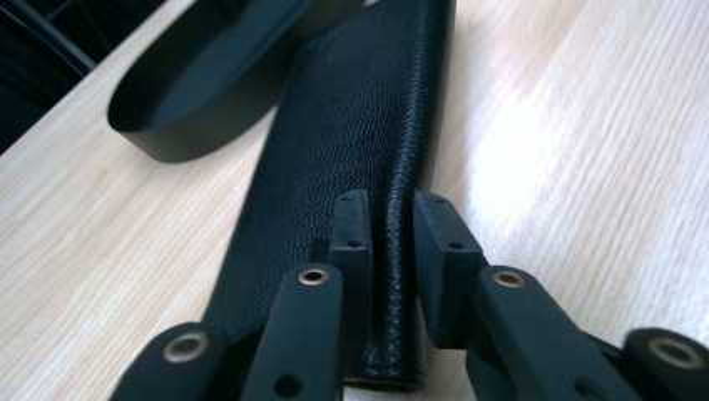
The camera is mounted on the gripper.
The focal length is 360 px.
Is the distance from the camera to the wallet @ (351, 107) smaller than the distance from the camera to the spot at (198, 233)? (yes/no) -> Yes
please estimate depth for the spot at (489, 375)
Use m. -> 0.068
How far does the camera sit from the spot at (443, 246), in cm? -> 7.6
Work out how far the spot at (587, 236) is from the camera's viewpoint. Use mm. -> 115
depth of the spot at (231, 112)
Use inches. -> 8.5
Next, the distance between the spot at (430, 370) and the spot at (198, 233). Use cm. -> 14.1
